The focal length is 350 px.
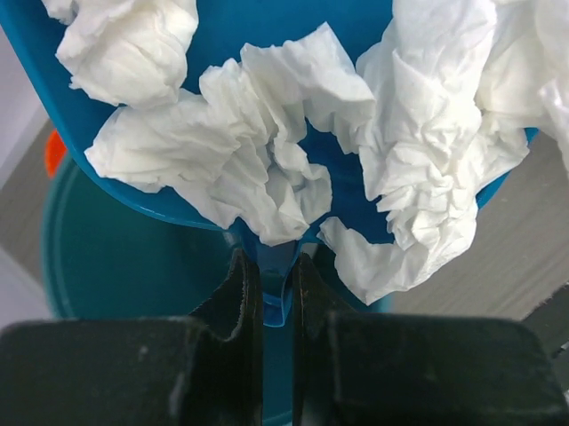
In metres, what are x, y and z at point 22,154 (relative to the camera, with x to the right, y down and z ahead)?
(-0.439, -0.101, 0.577)

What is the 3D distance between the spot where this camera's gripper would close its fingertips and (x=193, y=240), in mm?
298

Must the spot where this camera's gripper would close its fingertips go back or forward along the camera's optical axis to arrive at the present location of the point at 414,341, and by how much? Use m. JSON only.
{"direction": "back", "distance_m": 0.116}

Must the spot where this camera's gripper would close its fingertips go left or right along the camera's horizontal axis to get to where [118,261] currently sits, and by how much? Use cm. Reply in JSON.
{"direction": "left", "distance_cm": 15.1}

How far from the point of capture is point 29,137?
1.876 feet

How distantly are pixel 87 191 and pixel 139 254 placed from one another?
0.091 metres

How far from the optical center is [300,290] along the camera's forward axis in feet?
0.319

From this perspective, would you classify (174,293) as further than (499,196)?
No

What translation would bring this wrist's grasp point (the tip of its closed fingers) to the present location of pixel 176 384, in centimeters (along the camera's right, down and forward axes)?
(-0.7, -0.2, -11.7)

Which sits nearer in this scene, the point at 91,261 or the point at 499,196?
the point at 91,261

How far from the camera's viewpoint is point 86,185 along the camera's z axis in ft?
0.904

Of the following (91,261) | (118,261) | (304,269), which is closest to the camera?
(304,269)

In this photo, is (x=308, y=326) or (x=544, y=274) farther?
(x=544, y=274)

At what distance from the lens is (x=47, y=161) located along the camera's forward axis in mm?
495

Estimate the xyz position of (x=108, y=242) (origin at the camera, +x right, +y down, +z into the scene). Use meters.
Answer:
(-0.158, 0.025, 0.309)

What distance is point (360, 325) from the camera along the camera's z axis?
3.6 cm

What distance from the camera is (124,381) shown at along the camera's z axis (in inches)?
1.20

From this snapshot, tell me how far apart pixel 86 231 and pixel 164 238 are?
4.04 inches

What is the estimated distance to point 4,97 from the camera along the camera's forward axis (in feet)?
1.652

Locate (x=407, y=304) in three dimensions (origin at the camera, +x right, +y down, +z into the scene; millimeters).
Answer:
(168, 123, 477)

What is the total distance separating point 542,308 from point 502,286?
0.183ft

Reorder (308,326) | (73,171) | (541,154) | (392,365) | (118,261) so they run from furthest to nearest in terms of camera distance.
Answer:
(541,154), (118,261), (73,171), (308,326), (392,365)

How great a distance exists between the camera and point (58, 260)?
26.6 cm

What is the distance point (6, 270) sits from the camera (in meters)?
0.609

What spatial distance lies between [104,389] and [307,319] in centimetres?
5.1

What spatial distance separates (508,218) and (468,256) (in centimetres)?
6.9
